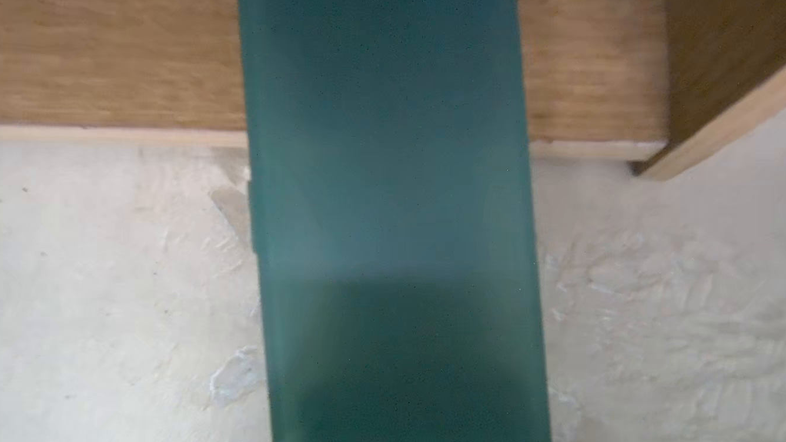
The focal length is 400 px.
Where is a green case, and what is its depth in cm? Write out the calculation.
Location: (395, 224)
Opposite edges: (259, 265), (534, 243)
Span in pixels = √((534 - 259)² + (265 - 243)²) = 276 px
Real span ≈ 6.5 cm
Depth = focal length · real span / span in pixels = 400 · 6.5 / 276 = 9.4 cm
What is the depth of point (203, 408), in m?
0.136
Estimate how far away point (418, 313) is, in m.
0.091
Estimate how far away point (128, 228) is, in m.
0.150
